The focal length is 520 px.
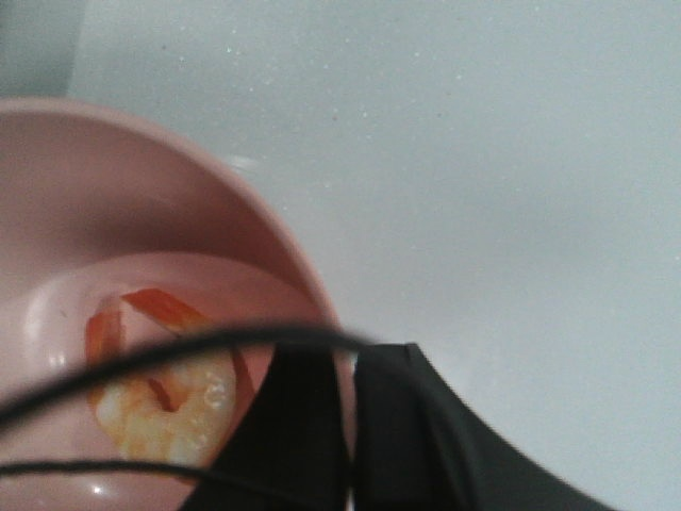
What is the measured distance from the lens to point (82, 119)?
0.390ft

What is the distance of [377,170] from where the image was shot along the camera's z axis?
16.3 centimetres

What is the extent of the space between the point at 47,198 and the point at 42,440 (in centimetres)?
7.4

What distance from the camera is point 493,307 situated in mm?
165

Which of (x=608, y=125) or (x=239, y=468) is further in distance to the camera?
(x=608, y=125)

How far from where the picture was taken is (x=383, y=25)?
159 mm

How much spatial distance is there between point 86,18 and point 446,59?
4.29 inches

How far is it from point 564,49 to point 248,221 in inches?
4.21

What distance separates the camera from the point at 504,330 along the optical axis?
0.17 m

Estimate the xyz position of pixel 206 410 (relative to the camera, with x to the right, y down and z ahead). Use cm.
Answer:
(-3.7, 4.8, 15.1)

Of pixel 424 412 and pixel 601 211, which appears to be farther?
pixel 601 211

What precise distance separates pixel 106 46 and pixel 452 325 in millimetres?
136

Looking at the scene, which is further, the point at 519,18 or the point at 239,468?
the point at 519,18

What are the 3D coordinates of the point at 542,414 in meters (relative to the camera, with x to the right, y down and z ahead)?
(0.065, 0.054, 0.167)

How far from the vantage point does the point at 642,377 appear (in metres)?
0.16

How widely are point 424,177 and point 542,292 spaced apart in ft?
0.17

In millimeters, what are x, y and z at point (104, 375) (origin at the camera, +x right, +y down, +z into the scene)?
(-69, 39, 157)

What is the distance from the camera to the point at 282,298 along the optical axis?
15.8cm

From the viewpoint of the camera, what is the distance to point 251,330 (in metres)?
0.16

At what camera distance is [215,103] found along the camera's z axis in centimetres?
16.2

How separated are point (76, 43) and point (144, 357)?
0.10 meters
